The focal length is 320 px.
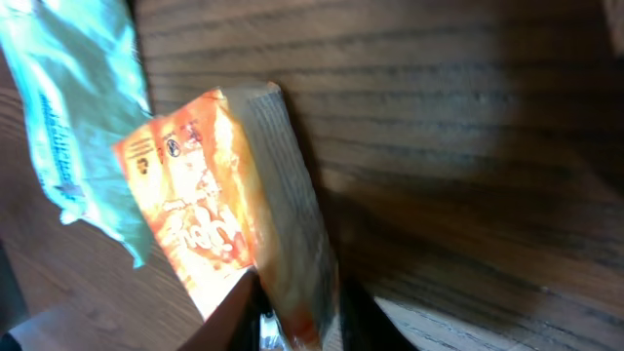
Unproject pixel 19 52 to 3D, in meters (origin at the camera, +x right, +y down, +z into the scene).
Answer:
(-0.093, -0.039, 0.100)

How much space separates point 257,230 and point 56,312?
13.90 inches

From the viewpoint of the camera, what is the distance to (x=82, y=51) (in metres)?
0.105

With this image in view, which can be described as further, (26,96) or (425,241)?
(26,96)

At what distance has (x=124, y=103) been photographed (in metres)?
0.117

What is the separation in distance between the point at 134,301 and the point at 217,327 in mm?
174

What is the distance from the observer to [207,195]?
81mm

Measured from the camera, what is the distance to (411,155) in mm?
79

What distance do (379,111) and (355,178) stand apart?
0.80 inches

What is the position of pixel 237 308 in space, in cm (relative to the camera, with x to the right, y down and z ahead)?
(-1.6, 3.0, 6.9)

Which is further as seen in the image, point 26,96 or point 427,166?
point 26,96

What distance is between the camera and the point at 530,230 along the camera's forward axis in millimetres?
71

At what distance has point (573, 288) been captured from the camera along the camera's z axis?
0.070 meters

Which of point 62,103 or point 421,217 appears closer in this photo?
point 421,217

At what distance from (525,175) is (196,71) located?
0.100 m

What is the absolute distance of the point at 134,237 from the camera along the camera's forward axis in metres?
0.125

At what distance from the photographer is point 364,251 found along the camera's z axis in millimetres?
96

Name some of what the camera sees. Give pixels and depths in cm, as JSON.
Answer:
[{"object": "orange packet", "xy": [210, 196], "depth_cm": 8.1}]
